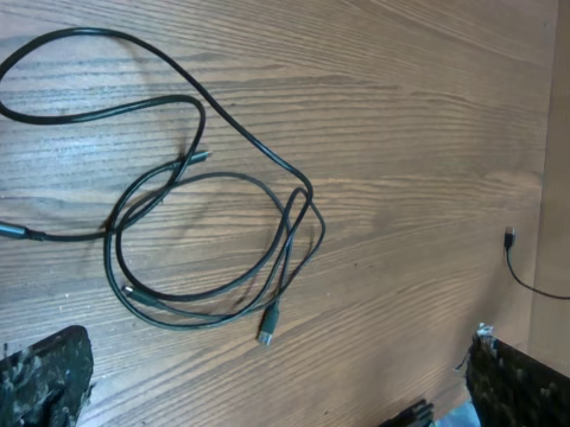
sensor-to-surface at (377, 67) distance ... 485 mm
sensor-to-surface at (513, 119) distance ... 718 mm
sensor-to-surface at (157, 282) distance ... 348 mm
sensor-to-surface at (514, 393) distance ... 77 mm
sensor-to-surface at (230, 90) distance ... 370 mm
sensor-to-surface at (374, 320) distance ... 537 mm
